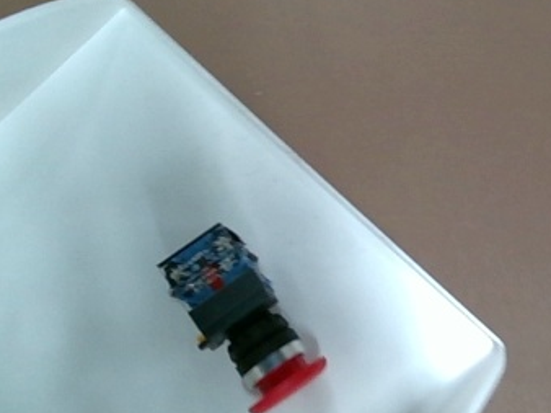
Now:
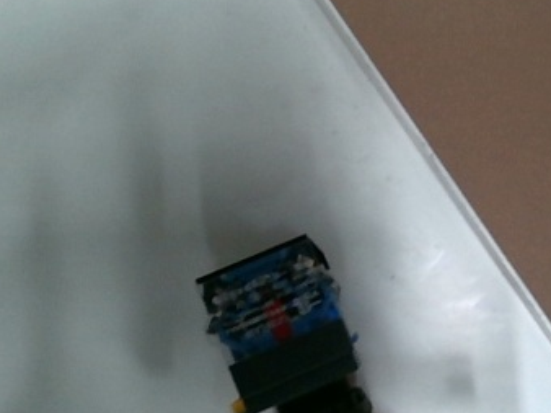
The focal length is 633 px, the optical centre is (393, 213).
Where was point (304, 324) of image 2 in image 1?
[229, 276]
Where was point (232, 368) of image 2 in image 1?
[190, 313]
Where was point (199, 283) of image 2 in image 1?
[160, 267]
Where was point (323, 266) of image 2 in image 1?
[235, 240]
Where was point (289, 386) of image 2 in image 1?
[228, 316]
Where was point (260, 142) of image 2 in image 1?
[185, 176]
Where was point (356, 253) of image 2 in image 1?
[263, 232]
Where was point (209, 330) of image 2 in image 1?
[171, 294]
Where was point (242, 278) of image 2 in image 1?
[185, 258]
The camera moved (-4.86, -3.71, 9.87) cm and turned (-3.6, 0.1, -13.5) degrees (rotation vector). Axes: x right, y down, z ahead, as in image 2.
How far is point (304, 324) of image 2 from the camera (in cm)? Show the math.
Same point in image 1: (229, 276)
Lens distortion: small
Without the rotation = (229, 276) rotated by (3.6, -0.1, 13.5) degrees = (223, 196)
Parallax in y = 196 - 324 = -128 px
Pixels from centre = 196 - 213 = -17 px
Depth = (focal length * move down - pixels from centre * move ahead) / parallax = (633 * (-3.71) - (-17) * 9.87) / (-128) = (-2348.43 - (-167.79)) / (-128) = -2180.64 / (-128) = 17.0 cm
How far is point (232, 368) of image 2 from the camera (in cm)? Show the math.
Same point in image 1: (190, 313)
Lens distortion: small
Without the rotation = (190, 313) rotated by (3.6, -0.1, 13.5) degrees = (177, 223)
Parallax in y = 223 - 368 = -145 px
Pixels from centre = 223 - 213 = 10 px
Depth = (focal length * move down - pixels from centre * move ahead) / parallax = (633 * (-3.71) - 10 * 9.87) / (-145) = (-2348.43 - 98.7) / (-145) = -2447.13 / (-145) = 16.9 cm
